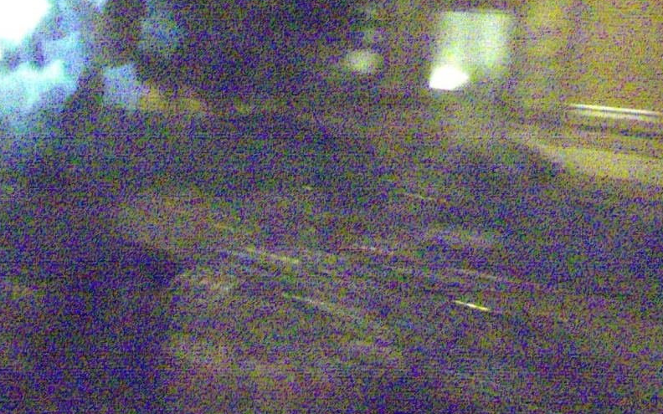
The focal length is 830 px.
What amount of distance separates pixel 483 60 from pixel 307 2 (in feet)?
11.7

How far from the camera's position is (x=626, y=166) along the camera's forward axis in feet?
35.6

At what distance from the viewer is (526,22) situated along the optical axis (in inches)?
441

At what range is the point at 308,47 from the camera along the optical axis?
33.5ft

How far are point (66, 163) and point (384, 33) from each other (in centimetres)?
805

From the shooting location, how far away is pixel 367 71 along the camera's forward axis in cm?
1077

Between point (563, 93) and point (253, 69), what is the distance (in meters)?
4.29

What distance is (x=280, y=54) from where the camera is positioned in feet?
30.9

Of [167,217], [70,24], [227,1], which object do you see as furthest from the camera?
[70,24]

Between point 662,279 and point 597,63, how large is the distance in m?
4.59

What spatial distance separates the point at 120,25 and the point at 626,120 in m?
6.50

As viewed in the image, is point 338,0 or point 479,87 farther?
point 479,87

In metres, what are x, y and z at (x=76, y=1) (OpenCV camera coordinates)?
(-3.20, -2.48, 9.93)

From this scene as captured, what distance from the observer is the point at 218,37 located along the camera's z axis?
32.9 ft

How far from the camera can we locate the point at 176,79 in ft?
31.6

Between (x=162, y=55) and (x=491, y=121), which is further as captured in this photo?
(x=491, y=121)

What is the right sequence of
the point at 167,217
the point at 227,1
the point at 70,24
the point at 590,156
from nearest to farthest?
the point at 167,217, the point at 227,1, the point at 590,156, the point at 70,24

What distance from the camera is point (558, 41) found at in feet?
36.3

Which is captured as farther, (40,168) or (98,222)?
(98,222)

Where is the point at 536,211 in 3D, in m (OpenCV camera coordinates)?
(1.80, 0.02, 7.61)

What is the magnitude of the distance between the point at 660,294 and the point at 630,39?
4771 mm

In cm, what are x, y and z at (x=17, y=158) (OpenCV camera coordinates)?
(-154, -22, 394)

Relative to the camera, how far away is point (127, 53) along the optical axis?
9689mm
